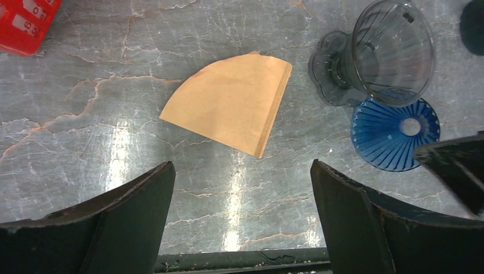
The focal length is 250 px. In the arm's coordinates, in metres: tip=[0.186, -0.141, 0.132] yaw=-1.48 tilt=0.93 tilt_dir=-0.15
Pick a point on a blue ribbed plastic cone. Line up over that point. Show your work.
Blue ribbed plastic cone: at (385, 145)
Where the gripper would land: (208, 156)
Offset right in the image ~ 0.229 m
Offset up in the image ~ 0.011 m
Image right, in the arm's axes = (cos(yaw), sin(yaw)) = (cos(-1.48), sin(-1.48)) = (0.091, -0.996)
Image up, in the arm's axes = (-sin(yaw), cos(yaw)) = (0.996, 0.091)
Move = offset right * image right + offset up * image up = 0.229 * (0.091, -0.996) + 0.011 * (0.996, 0.091) = (0.032, -0.227) m
New position = tip + move = (0.186, -0.141) + (0.032, -0.227) = (0.218, -0.368) m
Distance to move = sqrt(0.032**2 + (-0.227)**2) = 0.229 m
Lined up before moving (within 0.02 m)? 0.229 >= 0.02, so no
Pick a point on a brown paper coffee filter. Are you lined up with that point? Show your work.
Brown paper coffee filter: at (224, 103)
Where the gripper would land: (208, 156)
Offset right in the image ~ 0.015 m
Offset up in the image ~ 0.058 m
Image right, in the arm's axes = (cos(yaw), sin(yaw)) = (cos(-1.48), sin(-1.48)) = (0.091, -0.996)
Image up, in the arm's axes = (-sin(yaw), cos(yaw)) = (0.996, 0.091)
Move = offset right * image right + offset up * image up = 0.015 * (0.091, -0.996) + 0.058 * (0.996, 0.091) = (0.059, -0.010) m
New position = tip + move = (0.186, -0.141) + (0.059, -0.010) = (0.245, -0.151) m
Distance to move = sqrt(0.059**2 + (-0.010)**2) = 0.060 m
Lined up (within 0.02 m)? 0.060 >= 0.02, so no
